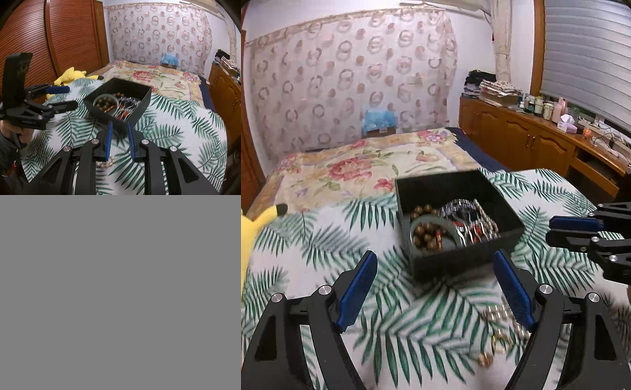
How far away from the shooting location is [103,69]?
1.21 m

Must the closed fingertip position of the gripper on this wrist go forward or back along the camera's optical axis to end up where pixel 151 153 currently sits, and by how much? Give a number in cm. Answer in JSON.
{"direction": "back", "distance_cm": 6.7}

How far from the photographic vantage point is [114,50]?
2120 millimetres

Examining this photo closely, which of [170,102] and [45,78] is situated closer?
[170,102]

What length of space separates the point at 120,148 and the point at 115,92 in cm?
18.7

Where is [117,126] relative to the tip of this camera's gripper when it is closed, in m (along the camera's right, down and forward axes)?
(-0.005, 0.014, 0.053)

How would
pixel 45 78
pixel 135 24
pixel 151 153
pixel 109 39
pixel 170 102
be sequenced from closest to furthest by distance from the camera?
pixel 151 153
pixel 170 102
pixel 45 78
pixel 135 24
pixel 109 39

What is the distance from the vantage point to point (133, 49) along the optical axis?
1.86 metres

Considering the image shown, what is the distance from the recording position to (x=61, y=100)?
330 millimetres

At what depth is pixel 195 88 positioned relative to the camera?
2.542 ft

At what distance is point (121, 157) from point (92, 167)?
0.13 metres

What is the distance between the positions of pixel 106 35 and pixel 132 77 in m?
1.71

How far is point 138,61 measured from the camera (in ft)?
6.58

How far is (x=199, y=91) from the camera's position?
734mm

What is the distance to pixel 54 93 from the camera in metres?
0.18

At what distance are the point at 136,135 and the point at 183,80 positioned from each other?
116.9 cm

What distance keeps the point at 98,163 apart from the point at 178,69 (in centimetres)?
209.5

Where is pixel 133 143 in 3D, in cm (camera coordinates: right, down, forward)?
(1.3, 3.9, 8.0)

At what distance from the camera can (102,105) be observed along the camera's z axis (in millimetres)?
259

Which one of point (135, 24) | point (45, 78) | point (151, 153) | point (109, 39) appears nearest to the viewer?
point (151, 153)

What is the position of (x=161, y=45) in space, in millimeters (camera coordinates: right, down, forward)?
(842, -1163, 1522)

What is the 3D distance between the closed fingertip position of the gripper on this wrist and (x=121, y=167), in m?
0.09

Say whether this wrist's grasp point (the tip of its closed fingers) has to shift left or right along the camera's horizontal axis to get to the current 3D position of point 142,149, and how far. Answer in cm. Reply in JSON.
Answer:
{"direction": "right", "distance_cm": 1.8}

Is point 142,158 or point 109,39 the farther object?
point 109,39

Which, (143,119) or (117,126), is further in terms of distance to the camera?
(143,119)

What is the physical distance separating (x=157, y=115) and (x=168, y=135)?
63 mm

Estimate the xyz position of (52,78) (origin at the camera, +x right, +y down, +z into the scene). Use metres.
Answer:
(-0.731, -0.249, 0.791)
